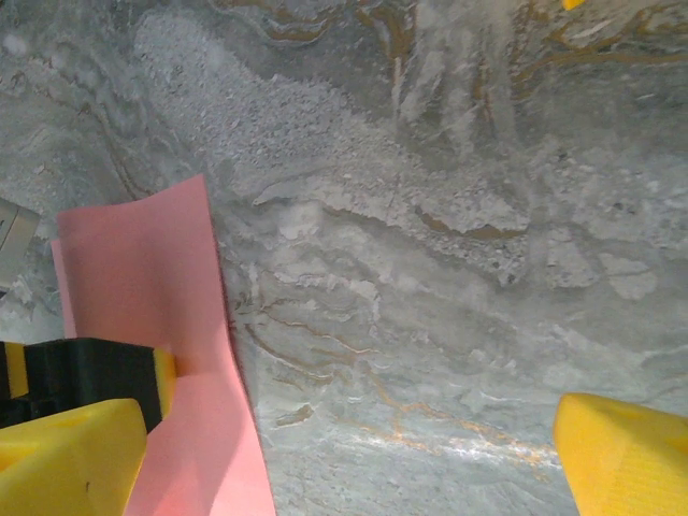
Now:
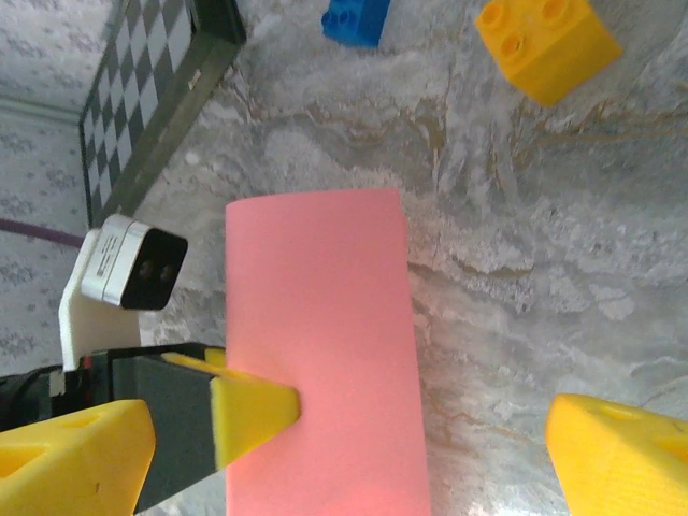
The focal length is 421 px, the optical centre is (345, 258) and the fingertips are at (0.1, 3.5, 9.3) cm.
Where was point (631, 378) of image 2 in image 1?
[641, 369]
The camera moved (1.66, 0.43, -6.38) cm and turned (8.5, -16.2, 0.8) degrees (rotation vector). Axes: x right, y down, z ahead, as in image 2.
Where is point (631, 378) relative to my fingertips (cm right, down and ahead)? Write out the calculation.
Match in image 1: (641, 369)
Lens distortion: small
Without the rotation = (641, 369) rotated by (-8.5, 16.2, -0.8) degrees = (905, 482)
Parallax in x = 905 - 631 = 274 px
Pixels from centre = 905 - 345 = 560 px
Depth = (focal length × move right - pixels from centre × move ahead) / parallax = (421 × 1.66 - 560 × (-6.38)) / 274 = (698.86 - (-3572.8)) / 274 = 4271.66 / 274 = 15.6 cm
Right of the camera = (x - centre x) × depth / focal length = (631 - 345) × 15.6 / 421 = 10.6 cm
Down from the camera = (y - centre y) × depth / focal length = (378 - 258) × 15.6 / 421 = 4.4 cm
From the fingertips = (right, down, depth) - fingertips = (10.6, 4.4, 15.6) - (0.1, 3.5, 9.3) = (10.5, 0.9, 6.3) cm
If I closed now, would that point be between the fingertips? no
